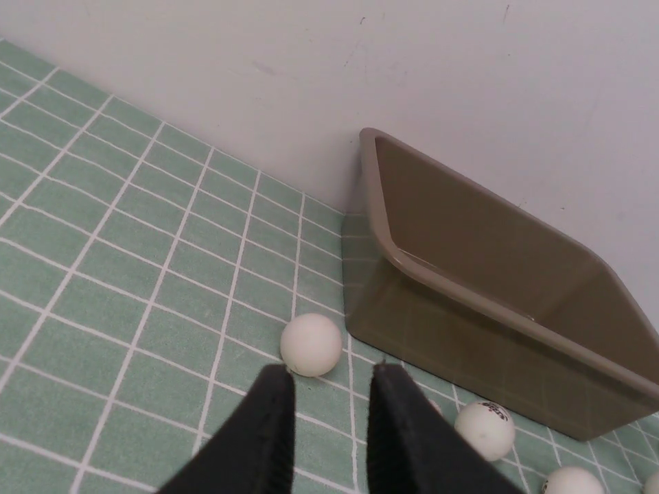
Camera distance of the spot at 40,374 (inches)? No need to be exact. 12 in
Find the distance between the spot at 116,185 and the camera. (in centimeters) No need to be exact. 45 cm
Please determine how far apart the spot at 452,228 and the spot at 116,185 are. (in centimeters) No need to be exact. 31 cm
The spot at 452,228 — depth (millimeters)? 591 mm
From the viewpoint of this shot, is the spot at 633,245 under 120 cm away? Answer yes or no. Yes
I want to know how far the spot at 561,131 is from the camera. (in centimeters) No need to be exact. 57 cm
